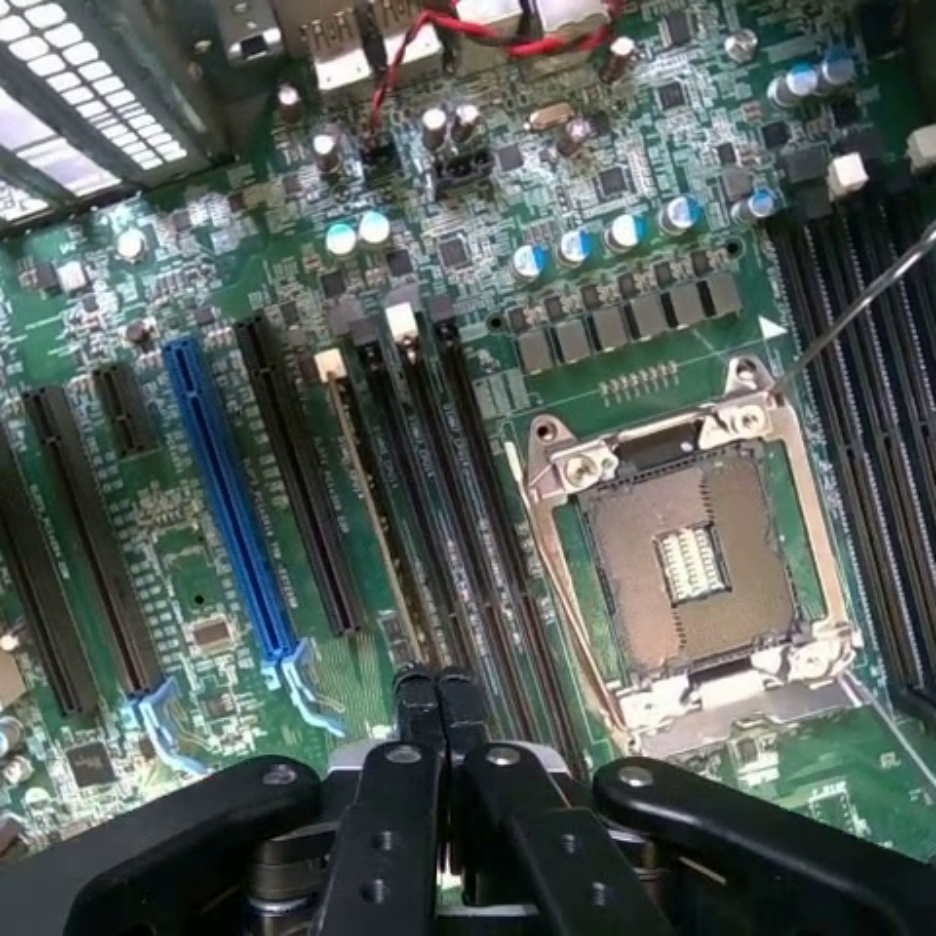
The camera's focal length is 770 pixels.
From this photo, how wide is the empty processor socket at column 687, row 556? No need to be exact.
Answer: about 2 in
